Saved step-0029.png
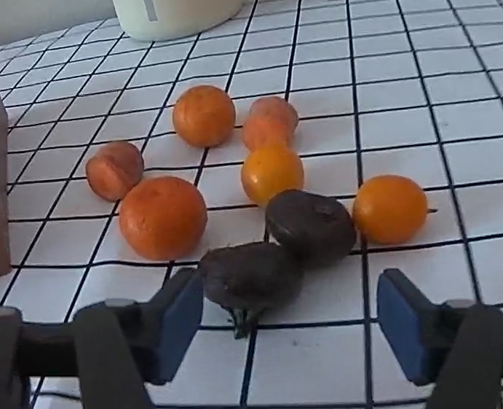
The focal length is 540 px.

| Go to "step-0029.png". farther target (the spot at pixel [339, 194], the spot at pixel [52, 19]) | the spot at pixel [52, 19] |
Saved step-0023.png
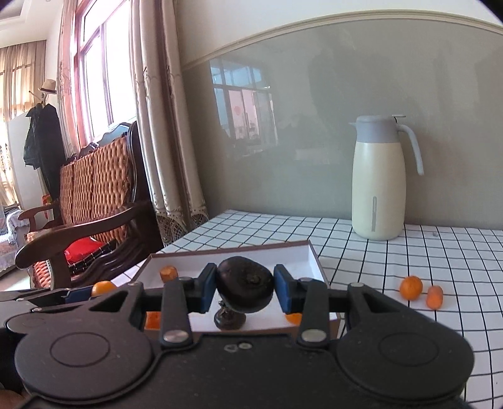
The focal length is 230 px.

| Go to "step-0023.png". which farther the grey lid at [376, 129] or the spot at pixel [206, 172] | the spot at pixel [206, 172] |
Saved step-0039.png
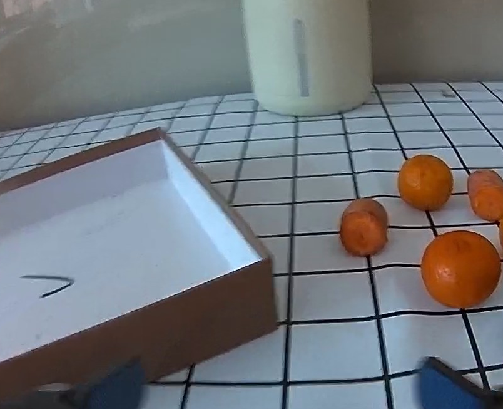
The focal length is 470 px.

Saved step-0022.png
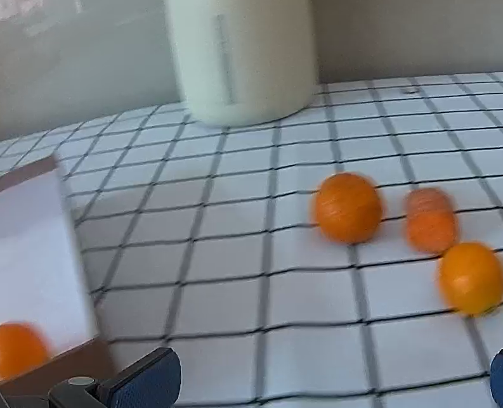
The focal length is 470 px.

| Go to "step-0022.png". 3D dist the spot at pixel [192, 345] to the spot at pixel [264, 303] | 0.04 m |
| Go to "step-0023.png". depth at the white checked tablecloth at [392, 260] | 0.38 m |
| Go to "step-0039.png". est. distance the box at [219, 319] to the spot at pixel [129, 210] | 0.17 m |
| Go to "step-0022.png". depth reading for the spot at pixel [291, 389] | 0.18 m |
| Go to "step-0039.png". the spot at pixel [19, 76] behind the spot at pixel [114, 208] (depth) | 0.24 m |
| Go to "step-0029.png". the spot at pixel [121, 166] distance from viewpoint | 0.30 m |
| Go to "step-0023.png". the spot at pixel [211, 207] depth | 0.86 m |
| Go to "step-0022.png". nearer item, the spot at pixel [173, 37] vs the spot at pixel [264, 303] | the spot at pixel [264, 303] |
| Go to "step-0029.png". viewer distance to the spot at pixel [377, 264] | 0.23 m |
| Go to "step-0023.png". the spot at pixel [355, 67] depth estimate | 0.45 m |
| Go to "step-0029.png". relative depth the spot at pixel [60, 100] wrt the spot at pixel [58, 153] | 0.07 m |
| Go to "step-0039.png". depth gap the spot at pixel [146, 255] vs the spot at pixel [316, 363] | 0.09 m |
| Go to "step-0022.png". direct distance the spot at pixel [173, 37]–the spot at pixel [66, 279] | 0.24 m |
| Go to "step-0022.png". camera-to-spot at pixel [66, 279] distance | 0.27 m |
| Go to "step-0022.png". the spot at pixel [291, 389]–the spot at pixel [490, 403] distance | 0.08 m |
